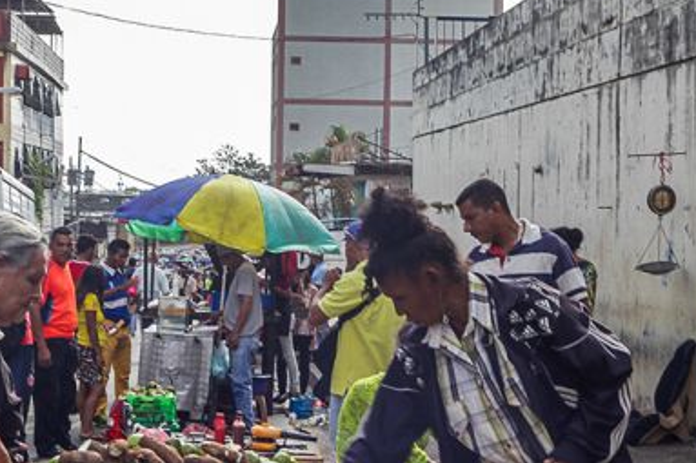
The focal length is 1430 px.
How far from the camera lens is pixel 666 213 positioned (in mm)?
13767

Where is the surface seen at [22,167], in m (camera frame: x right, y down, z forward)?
(-13.62, -2.66, 59.79)

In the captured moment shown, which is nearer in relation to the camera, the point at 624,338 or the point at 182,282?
the point at 624,338

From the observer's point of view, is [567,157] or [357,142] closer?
[567,157]

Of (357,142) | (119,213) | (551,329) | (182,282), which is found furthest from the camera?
(357,142)

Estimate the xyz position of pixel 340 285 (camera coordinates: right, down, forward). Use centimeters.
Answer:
(-5, 37, 962)

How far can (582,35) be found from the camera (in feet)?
54.6

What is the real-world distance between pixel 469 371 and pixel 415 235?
1.41ft

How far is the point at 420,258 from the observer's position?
4184 mm

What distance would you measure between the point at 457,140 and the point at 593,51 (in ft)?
24.7

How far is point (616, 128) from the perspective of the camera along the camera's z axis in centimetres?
1535

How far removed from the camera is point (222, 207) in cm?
1259

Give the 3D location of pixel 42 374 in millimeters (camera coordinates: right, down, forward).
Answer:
(-2633, 1238, 12284)

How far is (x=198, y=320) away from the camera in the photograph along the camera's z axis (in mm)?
16174

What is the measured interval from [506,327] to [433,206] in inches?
831

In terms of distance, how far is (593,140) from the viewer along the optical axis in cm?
1620

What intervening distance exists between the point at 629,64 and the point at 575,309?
11.2 meters

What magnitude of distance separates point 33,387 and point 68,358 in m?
0.47

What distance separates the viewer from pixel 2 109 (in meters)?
57.6

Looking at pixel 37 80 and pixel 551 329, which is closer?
pixel 551 329

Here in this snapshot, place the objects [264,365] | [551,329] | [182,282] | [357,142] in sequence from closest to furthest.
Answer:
[551,329], [264,365], [182,282], [357,142]

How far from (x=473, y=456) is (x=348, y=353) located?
17.5 feet

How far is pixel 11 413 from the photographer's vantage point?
4.85 m
